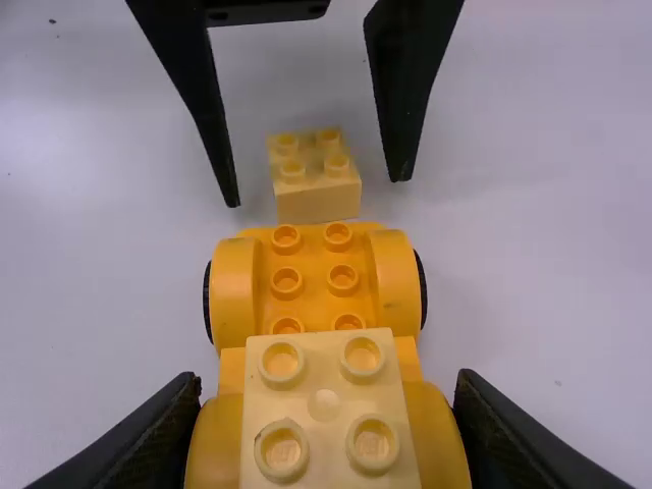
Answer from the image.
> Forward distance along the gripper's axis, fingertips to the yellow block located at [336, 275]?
1.3 inches
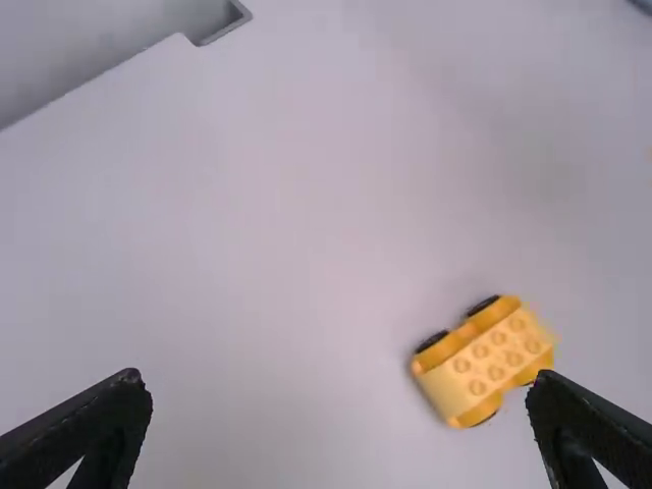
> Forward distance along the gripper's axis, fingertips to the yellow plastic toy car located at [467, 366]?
4.8 inches
